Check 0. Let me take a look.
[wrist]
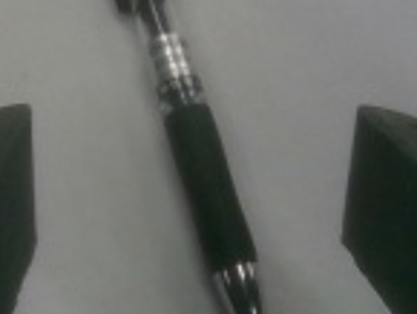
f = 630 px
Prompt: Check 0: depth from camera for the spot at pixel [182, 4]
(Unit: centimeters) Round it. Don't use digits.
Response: seventeen centimetres

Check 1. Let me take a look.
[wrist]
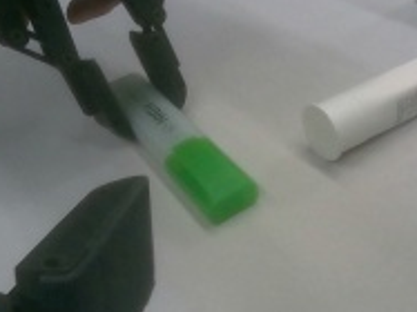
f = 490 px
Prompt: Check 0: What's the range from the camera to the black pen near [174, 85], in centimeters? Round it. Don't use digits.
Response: fifteen centimetres

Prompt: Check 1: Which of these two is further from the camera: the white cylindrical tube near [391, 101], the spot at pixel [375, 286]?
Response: the white cylindrical tube near [391, 101]

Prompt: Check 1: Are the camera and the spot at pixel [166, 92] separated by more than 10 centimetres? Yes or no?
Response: yes

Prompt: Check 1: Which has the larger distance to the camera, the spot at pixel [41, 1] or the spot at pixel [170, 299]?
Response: the spot at pixel [41, 1]

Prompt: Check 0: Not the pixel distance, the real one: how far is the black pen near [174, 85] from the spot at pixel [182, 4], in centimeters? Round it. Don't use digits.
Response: three centimetres

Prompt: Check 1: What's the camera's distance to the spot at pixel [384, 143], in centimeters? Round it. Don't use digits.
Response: twenty-two centimetres

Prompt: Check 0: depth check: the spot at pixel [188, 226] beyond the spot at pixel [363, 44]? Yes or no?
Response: no

